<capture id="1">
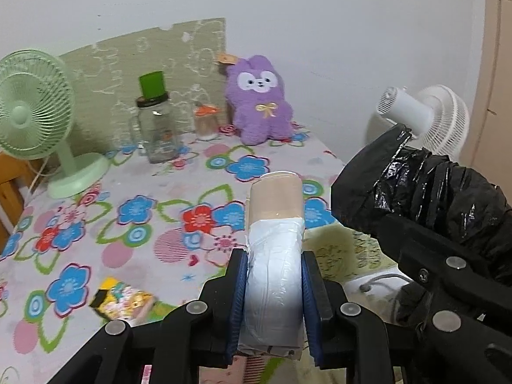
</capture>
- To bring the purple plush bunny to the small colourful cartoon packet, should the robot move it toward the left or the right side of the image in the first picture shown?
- Left.
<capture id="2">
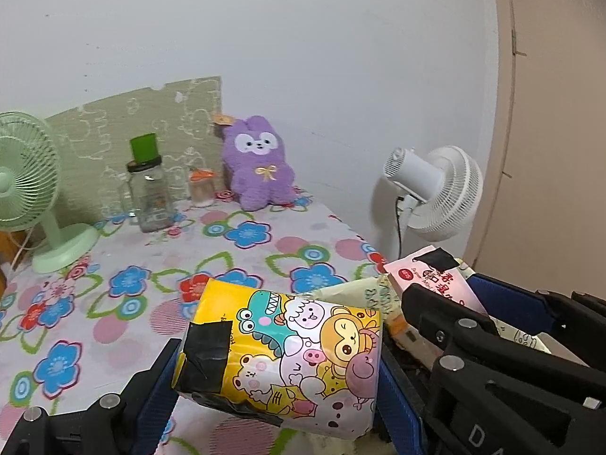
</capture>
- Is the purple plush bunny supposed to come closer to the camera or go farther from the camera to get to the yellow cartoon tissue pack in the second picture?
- Closer.
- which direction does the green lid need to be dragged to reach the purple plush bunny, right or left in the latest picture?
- Right.
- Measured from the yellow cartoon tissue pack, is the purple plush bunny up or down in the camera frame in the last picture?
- Up.
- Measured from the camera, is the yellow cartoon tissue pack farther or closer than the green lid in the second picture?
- Closer.
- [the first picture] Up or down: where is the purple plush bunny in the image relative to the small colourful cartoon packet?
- Up.
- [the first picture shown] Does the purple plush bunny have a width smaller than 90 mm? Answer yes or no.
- No.
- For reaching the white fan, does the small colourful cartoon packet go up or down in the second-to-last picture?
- Up.
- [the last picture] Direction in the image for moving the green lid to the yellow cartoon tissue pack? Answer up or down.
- Down.
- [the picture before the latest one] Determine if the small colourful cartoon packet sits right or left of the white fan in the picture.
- Left.
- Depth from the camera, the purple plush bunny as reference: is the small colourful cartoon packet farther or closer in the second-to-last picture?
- Closer.
